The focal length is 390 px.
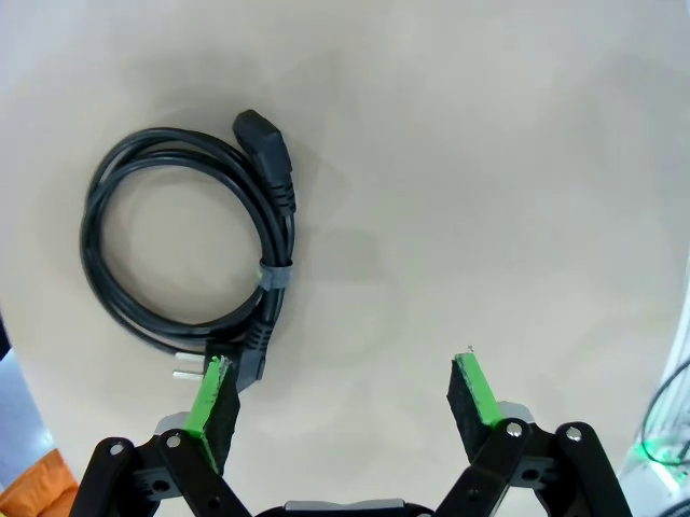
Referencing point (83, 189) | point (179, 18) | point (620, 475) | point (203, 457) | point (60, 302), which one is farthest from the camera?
point (620, 475)

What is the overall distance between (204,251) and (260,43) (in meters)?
0.131

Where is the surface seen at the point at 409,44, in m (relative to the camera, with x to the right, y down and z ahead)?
(0.036, -0.123, 0.192)

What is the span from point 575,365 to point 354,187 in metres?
0.202

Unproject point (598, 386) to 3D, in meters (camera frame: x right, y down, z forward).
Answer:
(0.199, 0.094, 0.250)

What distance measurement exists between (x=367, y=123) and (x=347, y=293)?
10.1 centimetres

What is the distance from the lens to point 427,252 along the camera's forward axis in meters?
0.227

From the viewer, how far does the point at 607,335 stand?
0.237 m

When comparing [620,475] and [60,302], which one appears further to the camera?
[620,475]

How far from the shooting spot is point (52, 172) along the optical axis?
0.738 ft

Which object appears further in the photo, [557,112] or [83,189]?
[83,189]

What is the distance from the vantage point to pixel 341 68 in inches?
7.82

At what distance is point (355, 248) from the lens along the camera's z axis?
0.229 meters

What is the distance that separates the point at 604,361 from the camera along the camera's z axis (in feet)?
0.798

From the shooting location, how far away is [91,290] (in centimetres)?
25.1

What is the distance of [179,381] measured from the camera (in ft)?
0.881

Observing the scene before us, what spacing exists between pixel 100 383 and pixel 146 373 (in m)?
0.057

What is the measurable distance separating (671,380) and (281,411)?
21.37 inches

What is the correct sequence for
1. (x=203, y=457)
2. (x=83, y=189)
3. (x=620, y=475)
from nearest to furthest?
(x=203, y=457) → (x=83, y=189) → (x=620, y=475)

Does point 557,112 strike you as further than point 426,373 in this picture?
No

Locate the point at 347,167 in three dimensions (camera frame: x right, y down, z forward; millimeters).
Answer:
(2, -55, 215)

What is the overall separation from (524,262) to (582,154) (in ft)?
0.255

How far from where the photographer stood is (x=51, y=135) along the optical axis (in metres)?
0.217
